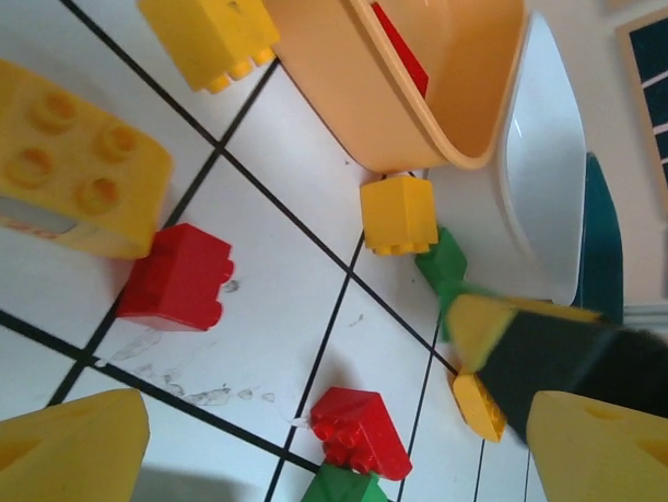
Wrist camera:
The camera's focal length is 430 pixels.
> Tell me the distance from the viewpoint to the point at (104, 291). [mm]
The point at (104, 291) sits 148 mm from the camera.
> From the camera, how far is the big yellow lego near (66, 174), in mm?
Measured from the camera, the big yellow lego near (66, 174) is 109 mm away.
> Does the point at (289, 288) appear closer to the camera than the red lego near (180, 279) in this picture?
nope
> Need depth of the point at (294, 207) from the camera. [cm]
The depth of the point at (294, 207) is 22.0 cm.
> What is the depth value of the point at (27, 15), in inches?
Looking through the camera, the point at (27, 15) is about 5.6 in away.
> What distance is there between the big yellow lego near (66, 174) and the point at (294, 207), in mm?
distance from the big yellow lego near (66, 174) to the point at (294, 207) is roughly 121 mm
